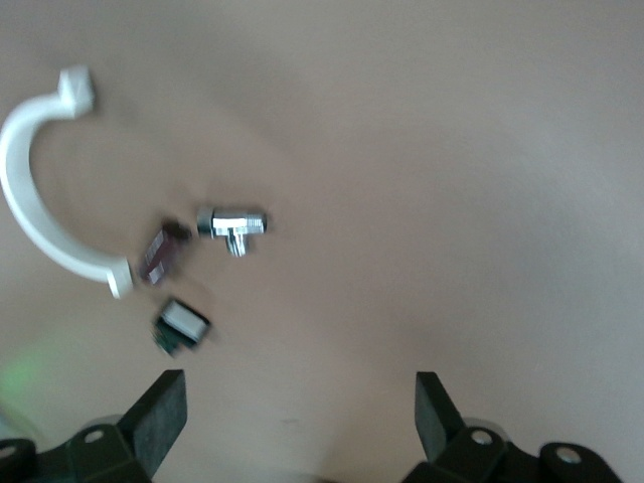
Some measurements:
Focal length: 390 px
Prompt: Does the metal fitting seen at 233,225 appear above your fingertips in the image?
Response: yes

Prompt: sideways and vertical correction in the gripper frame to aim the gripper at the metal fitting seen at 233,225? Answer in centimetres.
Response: left by 6.7 cm / up by 6.4 cm

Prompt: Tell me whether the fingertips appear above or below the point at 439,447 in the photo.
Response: above

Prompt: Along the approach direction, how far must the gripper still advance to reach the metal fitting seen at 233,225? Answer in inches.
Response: 6.7 in

